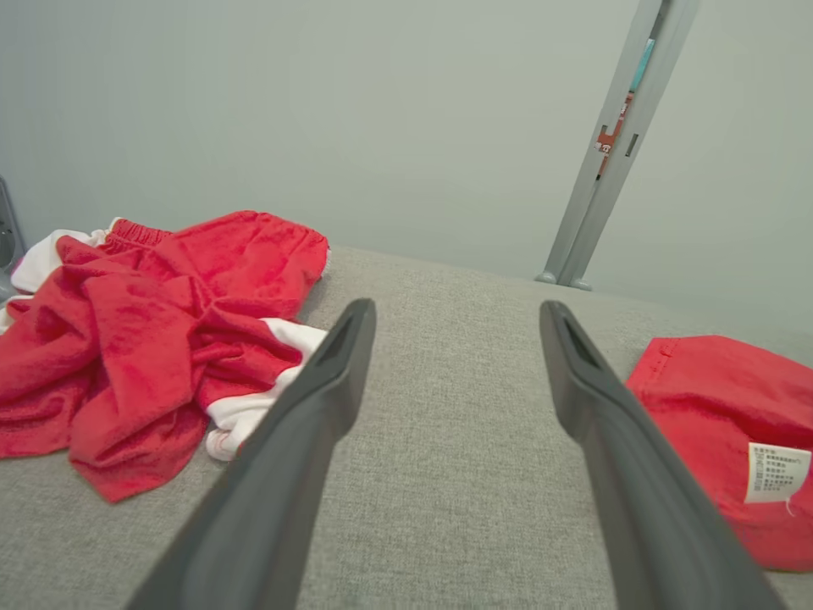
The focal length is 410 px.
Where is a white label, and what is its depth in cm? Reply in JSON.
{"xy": [777, 463], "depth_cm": 19.0}
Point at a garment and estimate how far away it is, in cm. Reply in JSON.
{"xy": [152, 341], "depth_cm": 20.0}
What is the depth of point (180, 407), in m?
0.201
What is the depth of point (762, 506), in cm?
19.0
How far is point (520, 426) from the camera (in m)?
0.244
